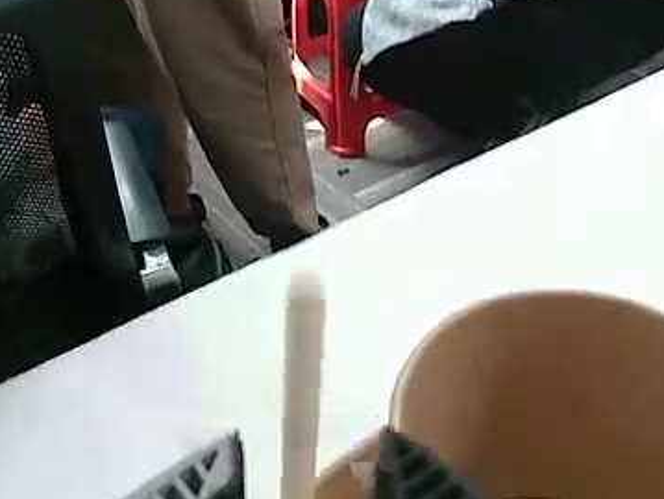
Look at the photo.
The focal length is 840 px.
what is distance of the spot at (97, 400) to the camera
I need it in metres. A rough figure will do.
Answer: 0.34 m
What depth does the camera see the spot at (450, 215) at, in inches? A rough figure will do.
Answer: 16 in
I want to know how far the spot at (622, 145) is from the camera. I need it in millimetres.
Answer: 452 mm
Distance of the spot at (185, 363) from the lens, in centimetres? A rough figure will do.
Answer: 36 cm
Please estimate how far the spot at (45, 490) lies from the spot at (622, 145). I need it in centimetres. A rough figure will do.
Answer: 33 cm
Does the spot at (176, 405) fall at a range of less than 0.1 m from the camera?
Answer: No
